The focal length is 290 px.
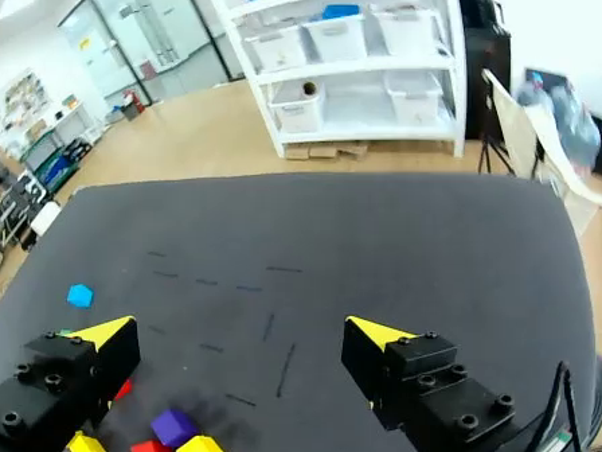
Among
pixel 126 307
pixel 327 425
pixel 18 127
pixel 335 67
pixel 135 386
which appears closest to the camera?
pixel 327 425

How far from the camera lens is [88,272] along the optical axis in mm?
433

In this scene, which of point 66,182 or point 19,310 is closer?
point 19,310

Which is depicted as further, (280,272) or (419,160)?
(419,160)

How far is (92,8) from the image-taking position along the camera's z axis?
237.1 centimetres

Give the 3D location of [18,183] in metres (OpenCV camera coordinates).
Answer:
(-3.371, -0.521, 2.122)

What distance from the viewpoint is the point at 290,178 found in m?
0.46

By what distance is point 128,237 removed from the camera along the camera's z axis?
471 mm

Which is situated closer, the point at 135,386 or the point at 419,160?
the point at 135,386

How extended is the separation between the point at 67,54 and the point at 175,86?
218.9cm

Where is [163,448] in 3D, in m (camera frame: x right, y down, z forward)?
(-0.126, 0.230, 0.197)

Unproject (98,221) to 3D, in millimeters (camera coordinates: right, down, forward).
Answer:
(-469, -10, 544)

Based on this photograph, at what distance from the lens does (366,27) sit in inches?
50.56

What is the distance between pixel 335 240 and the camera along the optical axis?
13.92 inches

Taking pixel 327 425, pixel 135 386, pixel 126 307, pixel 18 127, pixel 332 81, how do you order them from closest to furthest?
1. pixel 327 425
2. pixel 135 386
3. pixel 126 307
4. pixel 332 81
5. pixel 18 127

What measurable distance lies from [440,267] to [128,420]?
0.40 m

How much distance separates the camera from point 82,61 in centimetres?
310.7

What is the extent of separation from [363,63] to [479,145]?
2.860 feet

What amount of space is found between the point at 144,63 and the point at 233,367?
448.2cm

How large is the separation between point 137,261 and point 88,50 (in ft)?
16.17

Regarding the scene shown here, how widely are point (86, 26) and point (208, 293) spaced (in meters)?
4.94

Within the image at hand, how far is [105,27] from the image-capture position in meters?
2.67

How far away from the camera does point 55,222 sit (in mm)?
627
